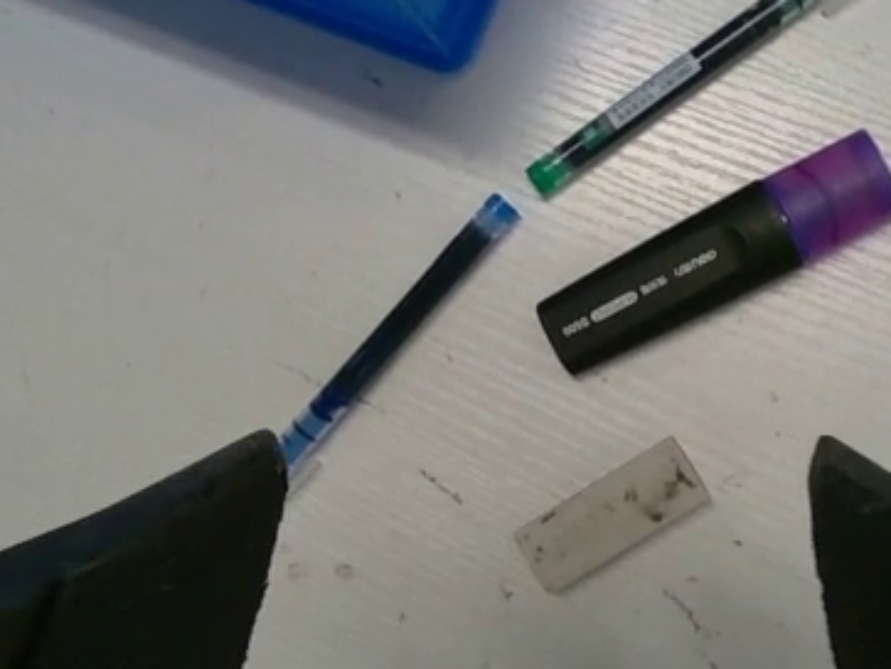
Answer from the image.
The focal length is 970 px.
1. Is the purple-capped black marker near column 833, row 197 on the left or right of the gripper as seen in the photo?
Right.
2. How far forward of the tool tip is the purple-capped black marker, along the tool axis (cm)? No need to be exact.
Approximately 12 centimeters.
